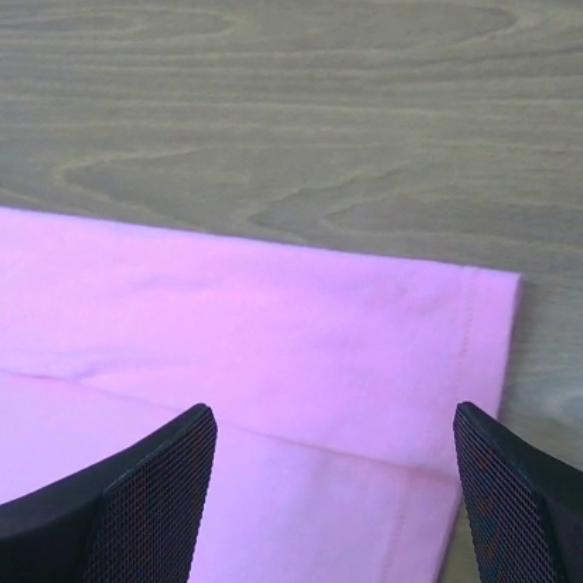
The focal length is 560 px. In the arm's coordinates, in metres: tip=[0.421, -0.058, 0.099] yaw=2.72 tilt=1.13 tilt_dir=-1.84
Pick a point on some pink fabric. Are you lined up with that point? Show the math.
Pink fabric: at (58, 336)
Spot straight below the gripper: (402, 435)
Offset right in the picture ≈ -0.182 m
Offset up in the picture ≈ 0.057 m
Picture right, in the arm's axes = (cos(yaw), sin(yaw)) = (cos(2.72), sin(2.72)) = (-0.912, 0.409)
Picture up, in the arm's axes = (-sin(yaw), cos(yaw)) = (-0.409, -0.912)
Move = offset right · picture right + offset up · picture up = -0.182 · (-0.912, 0.409) + 0.057 · (-0.409, -0.912) = (0.143, -0.126) m
New position = tip + move = (0.421, -0.058) + (0.143, -0.126) = (0.564, -0.184) m
Distance to move = √(0.143² + (-0.126)²) = 0.191 m
Lined up (within 0.02 m)? 0.191 ≥ 0.02, so no
